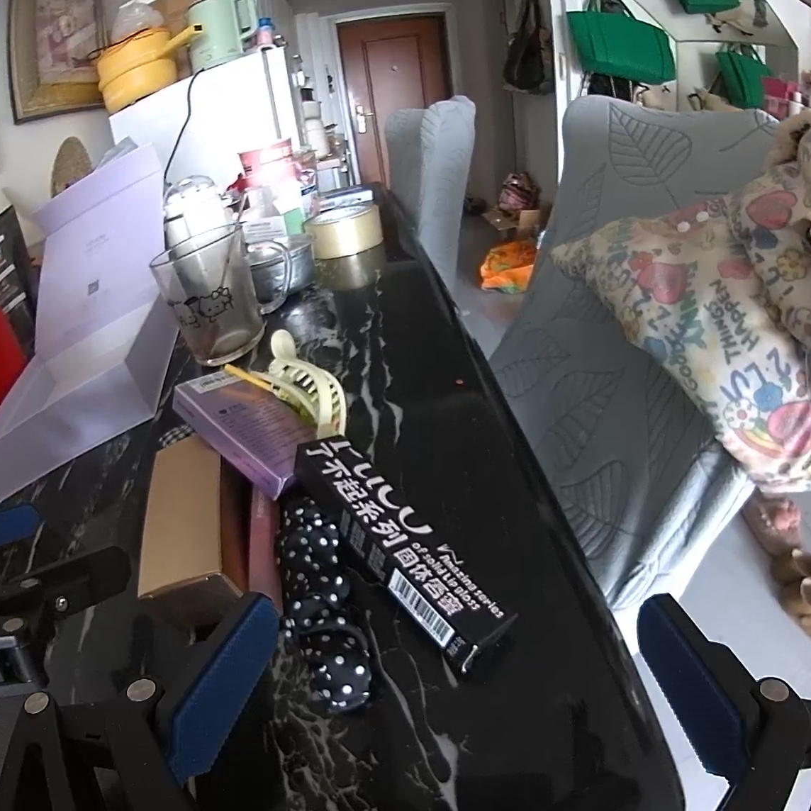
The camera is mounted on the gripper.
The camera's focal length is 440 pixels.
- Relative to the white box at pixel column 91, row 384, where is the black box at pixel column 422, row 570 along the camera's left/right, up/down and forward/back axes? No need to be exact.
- right 0.28 meters, down 0.10 meters, back 0.10 meters
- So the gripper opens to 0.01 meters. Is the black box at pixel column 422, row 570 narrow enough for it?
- nope
